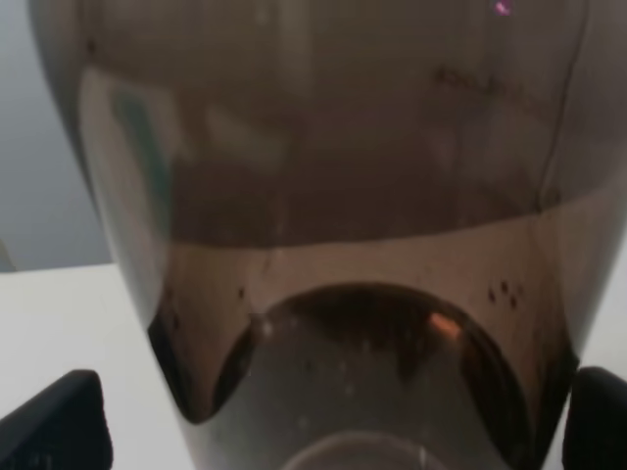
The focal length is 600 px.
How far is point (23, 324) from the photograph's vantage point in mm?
287

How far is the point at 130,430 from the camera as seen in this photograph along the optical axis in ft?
0.780

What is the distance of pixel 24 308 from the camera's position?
0.973 ft

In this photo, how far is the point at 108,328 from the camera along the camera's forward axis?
0.281m

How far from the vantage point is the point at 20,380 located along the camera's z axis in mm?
260

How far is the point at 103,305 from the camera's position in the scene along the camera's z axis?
294 millimetres

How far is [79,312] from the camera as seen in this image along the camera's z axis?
11.45 inches

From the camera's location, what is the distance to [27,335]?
28.1 centimetres

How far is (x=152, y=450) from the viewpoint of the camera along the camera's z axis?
230 millimetres
